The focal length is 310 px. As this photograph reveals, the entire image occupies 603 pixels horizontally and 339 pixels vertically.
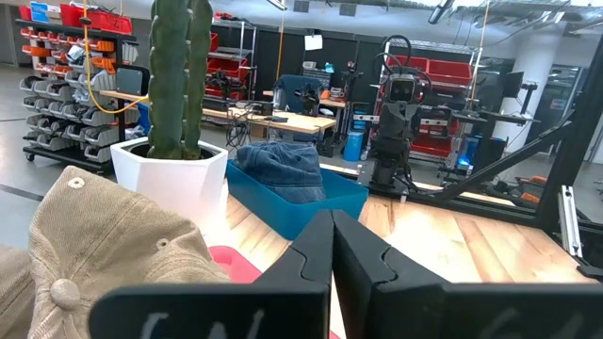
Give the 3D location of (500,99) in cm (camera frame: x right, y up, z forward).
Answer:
(256.8, 95.4, 394.4)

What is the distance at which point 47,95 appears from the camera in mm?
2767

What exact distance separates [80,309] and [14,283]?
4.4 cm

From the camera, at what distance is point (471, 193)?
81.3cm

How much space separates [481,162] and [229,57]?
4.14 meters

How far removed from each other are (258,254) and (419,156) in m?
4.67

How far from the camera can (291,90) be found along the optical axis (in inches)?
136.37

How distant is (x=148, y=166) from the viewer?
1.142 ft

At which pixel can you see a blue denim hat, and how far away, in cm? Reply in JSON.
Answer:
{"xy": [281, 165], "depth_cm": 56.6}

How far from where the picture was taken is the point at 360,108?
15.603 feet

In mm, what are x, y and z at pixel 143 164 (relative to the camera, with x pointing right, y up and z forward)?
(-182, 9, 345)

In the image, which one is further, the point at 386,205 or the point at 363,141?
the point at 363,141

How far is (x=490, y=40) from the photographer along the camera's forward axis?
4.22 meters

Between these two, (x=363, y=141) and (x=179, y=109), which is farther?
(x=363, y=141)

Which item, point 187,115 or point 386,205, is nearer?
point 187,115

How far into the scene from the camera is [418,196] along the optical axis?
2.413ft

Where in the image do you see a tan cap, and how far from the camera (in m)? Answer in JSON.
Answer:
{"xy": [104, 239], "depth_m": 0.184}

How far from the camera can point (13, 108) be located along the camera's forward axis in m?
3.86

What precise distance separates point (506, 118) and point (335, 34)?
2.79m
